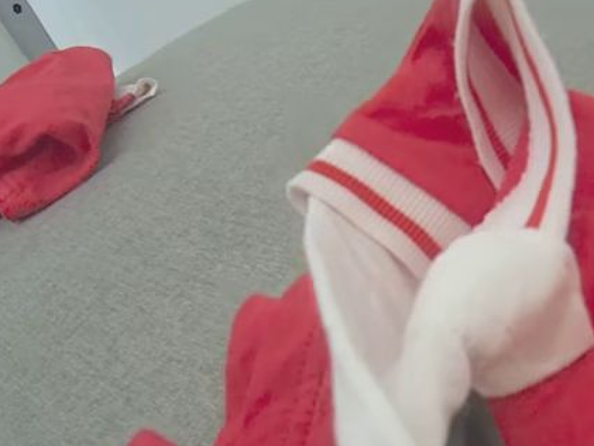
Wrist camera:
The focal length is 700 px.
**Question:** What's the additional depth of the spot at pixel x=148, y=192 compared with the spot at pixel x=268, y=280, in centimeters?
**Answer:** 9.7 cm

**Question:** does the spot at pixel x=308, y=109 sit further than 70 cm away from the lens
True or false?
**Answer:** false

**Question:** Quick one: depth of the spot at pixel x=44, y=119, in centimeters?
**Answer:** 37.0 cm

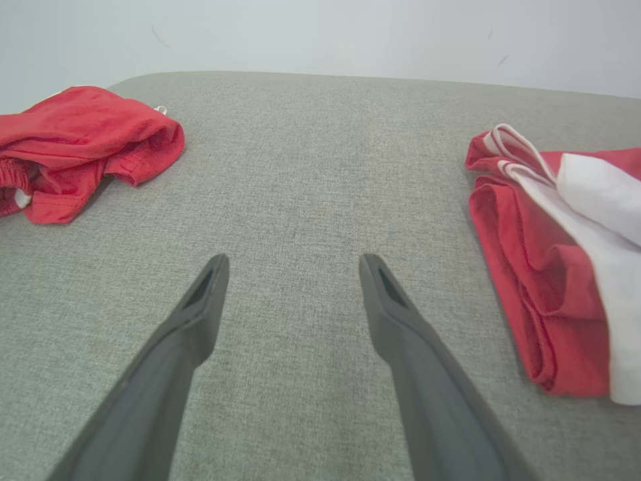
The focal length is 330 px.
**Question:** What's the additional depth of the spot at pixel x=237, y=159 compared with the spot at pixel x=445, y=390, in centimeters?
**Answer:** 17.7 cm

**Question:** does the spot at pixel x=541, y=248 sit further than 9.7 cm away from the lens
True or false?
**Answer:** true

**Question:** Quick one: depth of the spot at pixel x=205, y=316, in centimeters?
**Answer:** 8.0 cm

